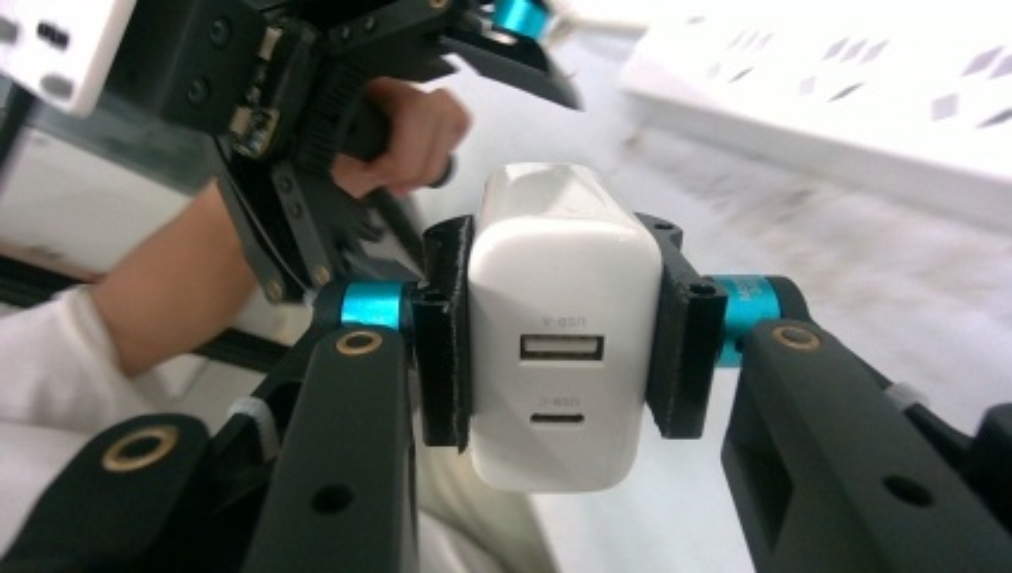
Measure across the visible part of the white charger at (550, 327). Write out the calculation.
Actual size ≈ 3.2 cm
Endpoints: (471, 327), (652, 327)
Size in pixels = 652 - 471 = 181 px
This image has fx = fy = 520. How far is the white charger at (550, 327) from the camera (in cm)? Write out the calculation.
Distance = focal length · actual size / size in pixels = 520 · 3.2 / 181 = 9.2 cm
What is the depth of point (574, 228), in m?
0.085
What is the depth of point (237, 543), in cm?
6.1
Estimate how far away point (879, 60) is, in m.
0.159
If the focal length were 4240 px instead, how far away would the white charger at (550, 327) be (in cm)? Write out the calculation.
Distance = focal length · actual size / size in pixels = 4240 · 3.2 / 181 = 75.0 cm
